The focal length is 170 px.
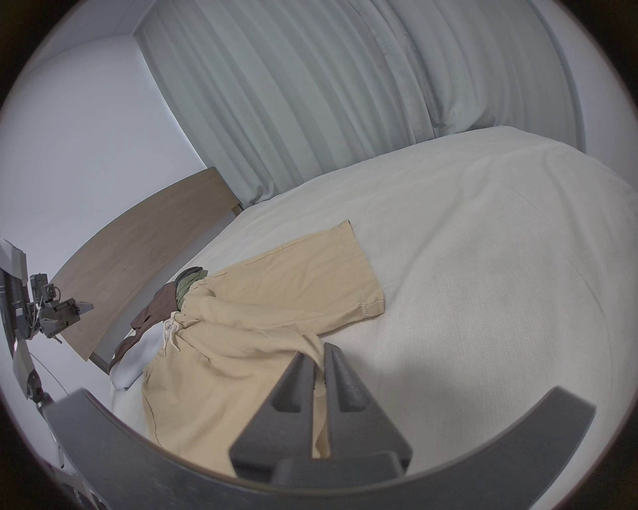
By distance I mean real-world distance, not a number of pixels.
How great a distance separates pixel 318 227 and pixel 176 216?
42.12 inches

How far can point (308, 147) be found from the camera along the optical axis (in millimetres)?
1011

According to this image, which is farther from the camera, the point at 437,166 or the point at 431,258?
the point at 437,166

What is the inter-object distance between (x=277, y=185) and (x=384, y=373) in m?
1.315

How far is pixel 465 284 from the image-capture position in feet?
0.438

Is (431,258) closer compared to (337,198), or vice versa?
(431,258)

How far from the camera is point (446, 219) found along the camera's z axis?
22.0cm

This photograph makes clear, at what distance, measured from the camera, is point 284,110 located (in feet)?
2.831

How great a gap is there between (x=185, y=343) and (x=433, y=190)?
0.564 meters

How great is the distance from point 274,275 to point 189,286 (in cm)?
36.5

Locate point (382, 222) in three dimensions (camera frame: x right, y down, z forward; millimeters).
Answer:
(116, -60, 297)

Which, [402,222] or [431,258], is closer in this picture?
[431,258]

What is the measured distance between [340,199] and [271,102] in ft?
2.972

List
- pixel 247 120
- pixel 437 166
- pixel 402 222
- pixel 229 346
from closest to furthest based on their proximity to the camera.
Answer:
pixel 229 346 < pixel 402 222 < pixel 437 166 < pixel 247 120

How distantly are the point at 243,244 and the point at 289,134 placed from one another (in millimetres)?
816

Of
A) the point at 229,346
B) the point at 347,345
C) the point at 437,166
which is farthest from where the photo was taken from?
the point at 437,166

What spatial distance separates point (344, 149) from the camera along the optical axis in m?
0.956

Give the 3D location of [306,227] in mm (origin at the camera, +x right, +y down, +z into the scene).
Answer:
(-30, -73, 439)

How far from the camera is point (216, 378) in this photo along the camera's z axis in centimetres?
15.7

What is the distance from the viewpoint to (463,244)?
17.0 centimetres

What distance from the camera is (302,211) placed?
0.582 m

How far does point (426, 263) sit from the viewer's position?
0.580ft

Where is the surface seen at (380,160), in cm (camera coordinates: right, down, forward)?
(30.7, -47.1, 76.1)
